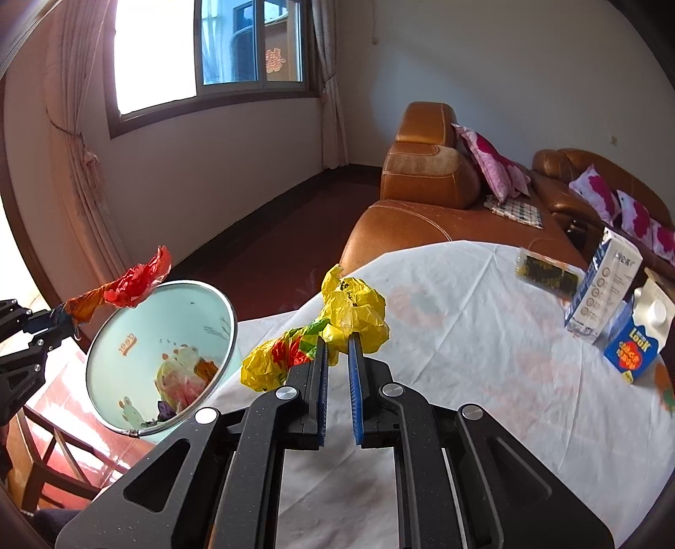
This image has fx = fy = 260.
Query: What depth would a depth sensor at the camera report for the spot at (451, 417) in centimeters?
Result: The depth is 7.0 centimeters.
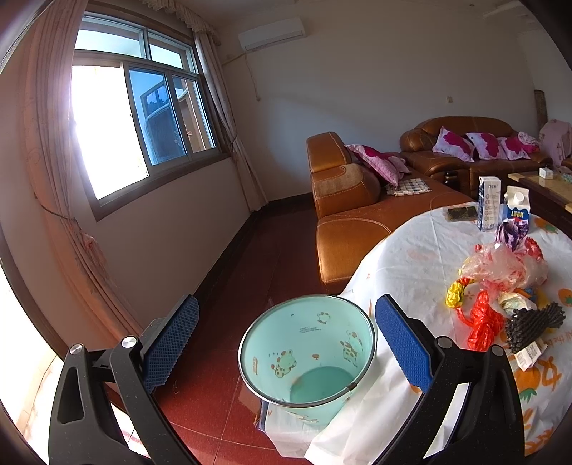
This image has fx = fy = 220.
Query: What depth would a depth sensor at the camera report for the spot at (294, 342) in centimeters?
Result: The depth is 44.0 centimeters.
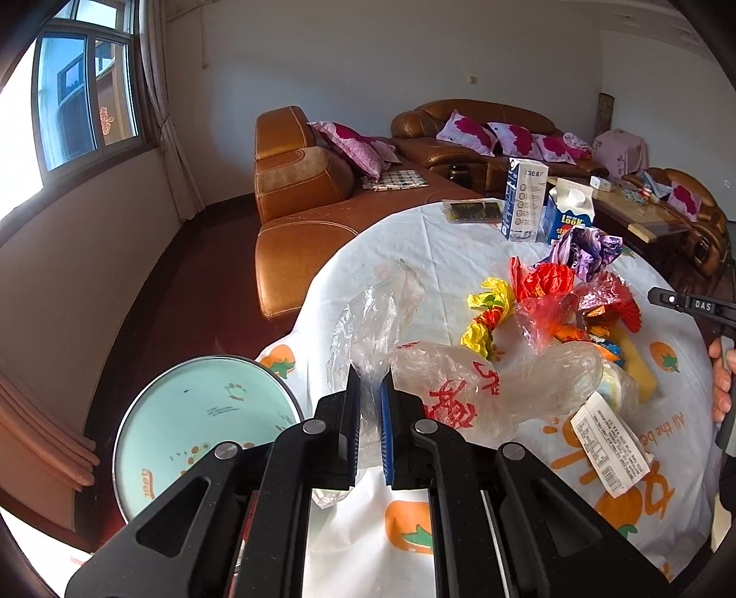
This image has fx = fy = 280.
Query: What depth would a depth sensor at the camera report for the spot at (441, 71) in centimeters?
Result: The depth is 203.0 centimeters.
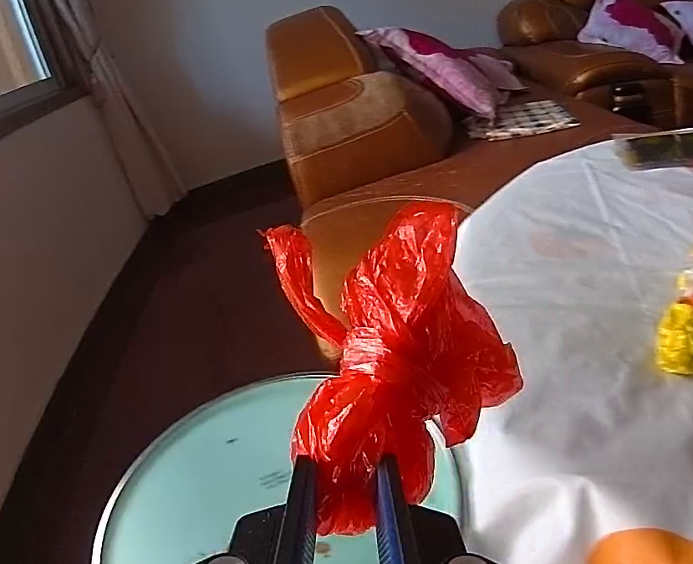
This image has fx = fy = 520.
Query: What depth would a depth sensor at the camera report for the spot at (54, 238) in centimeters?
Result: The depth is 164.7 centimeters.
